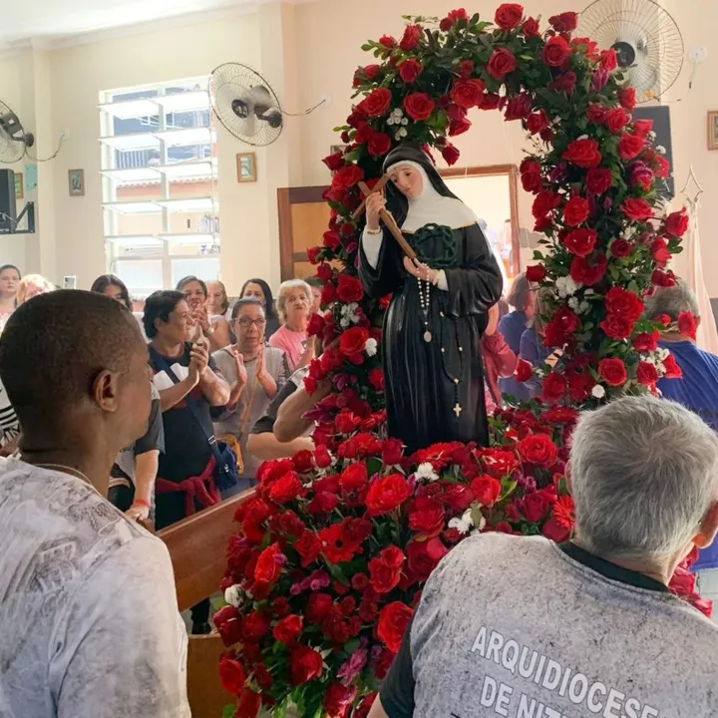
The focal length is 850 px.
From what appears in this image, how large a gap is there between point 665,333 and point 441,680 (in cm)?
189

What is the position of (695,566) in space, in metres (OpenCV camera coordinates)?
(1.21, 0.75, 3.08)

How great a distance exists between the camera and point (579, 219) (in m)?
2.12

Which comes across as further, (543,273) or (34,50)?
(34,50)

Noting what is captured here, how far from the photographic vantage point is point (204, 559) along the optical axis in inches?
100

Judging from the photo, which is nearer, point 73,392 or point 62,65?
point 73,392

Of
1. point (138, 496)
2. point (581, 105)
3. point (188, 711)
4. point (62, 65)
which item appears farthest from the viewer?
point (62, 65)

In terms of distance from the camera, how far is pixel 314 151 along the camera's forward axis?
717 cm

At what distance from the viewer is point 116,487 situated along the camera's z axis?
3100mm

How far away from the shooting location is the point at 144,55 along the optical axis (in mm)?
7863

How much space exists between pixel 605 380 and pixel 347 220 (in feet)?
2.60

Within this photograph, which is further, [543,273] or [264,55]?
[264,55]

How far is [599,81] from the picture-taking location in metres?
2.16

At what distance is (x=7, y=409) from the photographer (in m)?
2.99

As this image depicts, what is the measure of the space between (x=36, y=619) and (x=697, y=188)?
5853 mm

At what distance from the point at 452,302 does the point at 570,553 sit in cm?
88

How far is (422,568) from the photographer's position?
1.67m

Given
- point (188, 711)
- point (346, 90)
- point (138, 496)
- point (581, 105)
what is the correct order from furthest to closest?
point (346, 90)
point (138, 496)
point (581, 105)
point (188, 711)

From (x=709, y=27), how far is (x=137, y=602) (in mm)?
6140

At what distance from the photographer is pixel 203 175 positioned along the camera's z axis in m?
8.05

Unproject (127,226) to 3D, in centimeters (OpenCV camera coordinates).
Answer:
(-232, -132, 855)

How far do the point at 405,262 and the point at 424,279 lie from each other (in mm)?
58

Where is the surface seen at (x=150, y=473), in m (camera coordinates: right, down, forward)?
(-0.73, 0.40, 2.98)
